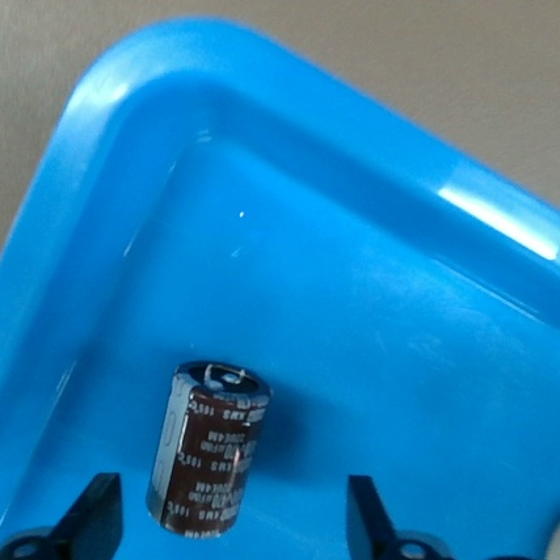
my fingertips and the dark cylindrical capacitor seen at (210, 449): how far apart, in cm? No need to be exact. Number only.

3

